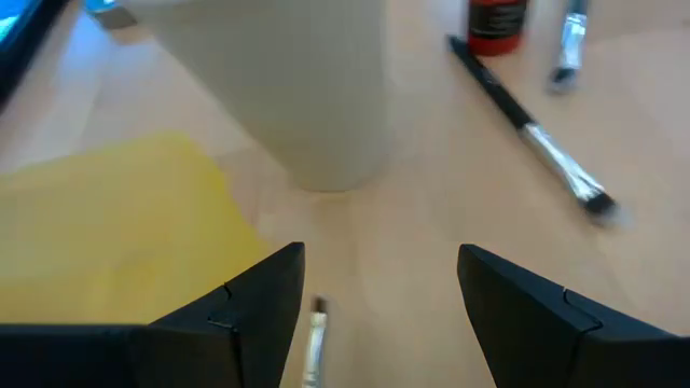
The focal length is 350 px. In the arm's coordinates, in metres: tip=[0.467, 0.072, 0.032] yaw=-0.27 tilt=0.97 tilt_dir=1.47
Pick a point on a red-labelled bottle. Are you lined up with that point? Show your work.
Red-labelled bottle: pixel (497, 15)
Where the gripper would land if lowered vertically: (396, 296)
Error right in the picture ≈ 0.065 m
Error up in the picture ≈ 0.128 m
Picture right, in the arm's axes = (cos(yaw), sin(yaw)) = (cos(-0.27), sin(-0.27)) = (0.964, -0.267)
Picture up, in the arm's axes = (-sin(yaw), cos(yaw)) = (0.267, 0.964)
Move = error right × picture right + error up × picture up = 0.065 × (0.964, -0.267) + 0.128 × (0.267, 0.964) = (0.097, 0.106) m
Target = tip + move = (0.467, 0.072) + (0.097, 0.106) = (0.564, 0.178) m
Distance to move = √(0.097² + 0.106²) = 0.144 m
Lined up (within 0.02 m)? 0.144 ≥ 0.02, so no
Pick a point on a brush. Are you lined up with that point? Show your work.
Brush: pixel (595, 201)
Where the gripper would land if lowered vertically: (396, 296)
Error right in the picture ≈ 0.081 m
Error up in the picture ≈ 0.029 m
Picture right, in the arm's axes = (cos(yaw), sin(yaw)) = (cos(-0.27), sin(-0.27)) = (0.964, -0.267)
Picture up, in the arm's axes = (-sin(yaw), cos(yaw)) = (0.267, 0.964)
Move = error right × picture right + error up × picture up = 0.081 × (0.964, -0.267) + 0.029 × (0.267, 0.964) = (0.086, 0.006) m
Target = tip + move = (0.467, 0.072) + (0.086, 0.006) = (0.553, 0.078) m
Distance to move = √(0.086² + 0.006²) = 0.086 m
Lined up (within 0.02 m)? 0.086 ≥ 0.02, so no
